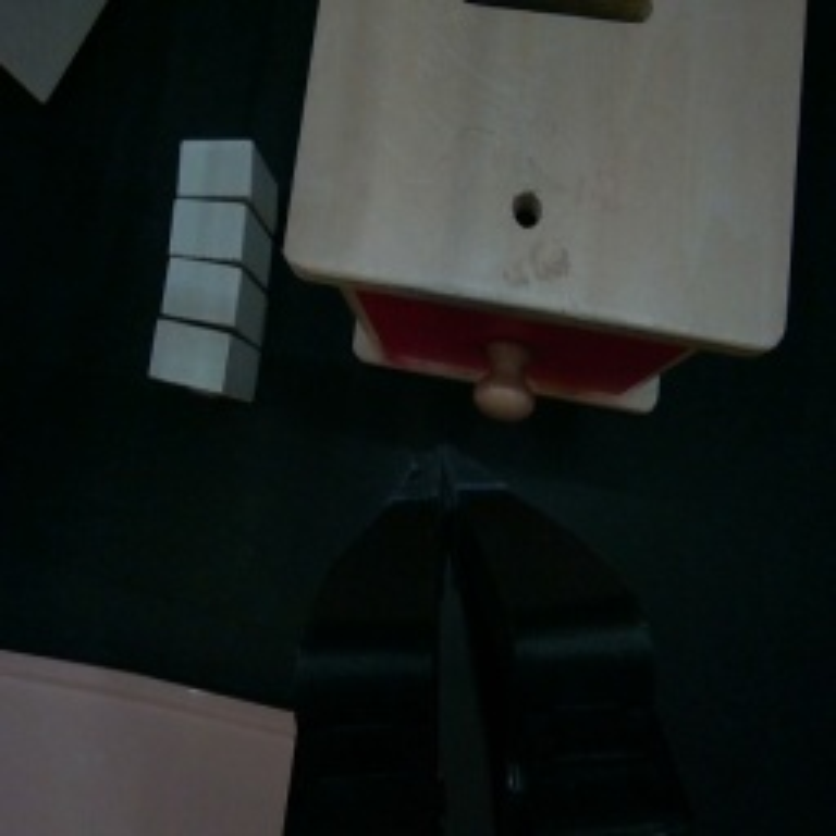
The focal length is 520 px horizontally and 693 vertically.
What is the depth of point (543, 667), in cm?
7.2
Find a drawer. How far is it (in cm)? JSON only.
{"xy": [540, 148], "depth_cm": 15.6}
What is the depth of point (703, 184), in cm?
15.1
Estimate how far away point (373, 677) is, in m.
0.07
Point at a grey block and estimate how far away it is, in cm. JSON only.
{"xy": [217, 272], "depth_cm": 24.4}
